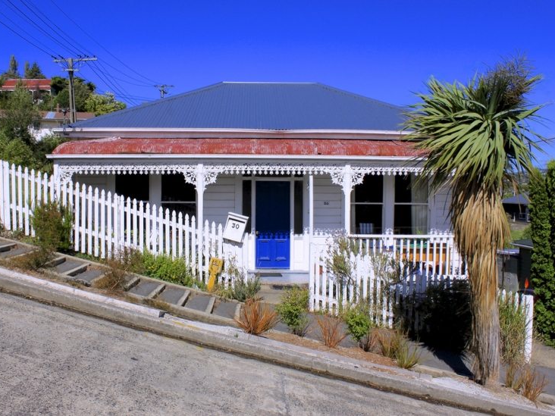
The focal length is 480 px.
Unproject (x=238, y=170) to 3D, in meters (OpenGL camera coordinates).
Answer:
(-0.85, 0.80, -10.47)

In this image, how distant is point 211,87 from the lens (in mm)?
15362

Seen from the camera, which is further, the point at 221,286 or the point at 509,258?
the point at 509,258

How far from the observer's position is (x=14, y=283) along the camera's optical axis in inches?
257

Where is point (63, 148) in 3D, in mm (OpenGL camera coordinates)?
(-4612, 1273, -10335)

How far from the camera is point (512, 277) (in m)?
10.2

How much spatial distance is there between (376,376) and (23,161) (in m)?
12.2

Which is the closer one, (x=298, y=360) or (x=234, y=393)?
(x=234, y=393)

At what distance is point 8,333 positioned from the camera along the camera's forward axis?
5239 mm

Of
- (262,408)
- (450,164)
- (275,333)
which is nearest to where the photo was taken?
(262,408)

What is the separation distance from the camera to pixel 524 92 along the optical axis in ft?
18.3

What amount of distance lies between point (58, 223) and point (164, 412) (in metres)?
5.26

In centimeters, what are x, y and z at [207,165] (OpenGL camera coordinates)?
(-149, 90, -1029)

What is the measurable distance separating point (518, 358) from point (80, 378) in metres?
5.66

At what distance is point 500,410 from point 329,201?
711 cm

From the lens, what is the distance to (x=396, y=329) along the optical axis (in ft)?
24.9

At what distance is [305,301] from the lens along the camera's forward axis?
826 centimetres

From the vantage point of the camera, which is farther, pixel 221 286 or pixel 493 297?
pixel 221 286

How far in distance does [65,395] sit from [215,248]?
486 cm

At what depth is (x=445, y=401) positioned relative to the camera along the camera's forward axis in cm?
556

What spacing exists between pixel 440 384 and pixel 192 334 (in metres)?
3.07

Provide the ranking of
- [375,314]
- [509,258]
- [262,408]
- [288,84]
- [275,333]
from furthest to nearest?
[288,84]
[509,258]
[375,314]
[275,333]
[262,408]

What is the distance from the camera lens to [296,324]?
22.5 ft
